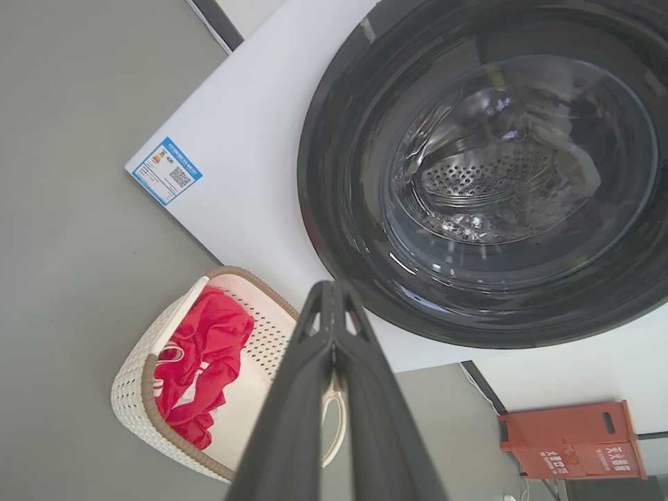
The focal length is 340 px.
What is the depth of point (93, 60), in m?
0.57
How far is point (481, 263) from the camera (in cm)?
51.0
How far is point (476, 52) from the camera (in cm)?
31.5
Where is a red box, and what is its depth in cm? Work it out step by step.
Position in the image: (572, 441)
Edges: (502, 449), (636, 439)
Span in the image = sqrt((636 - 502)**2 + (449 - 439)**2) = 134 px
True span ~ 45.1 cm
Depth = focal length * true span / span in the image = 340 * 45.1 / 134 = 114.4 cm
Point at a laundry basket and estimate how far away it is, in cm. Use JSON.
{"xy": [133, 392], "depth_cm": 35.7}
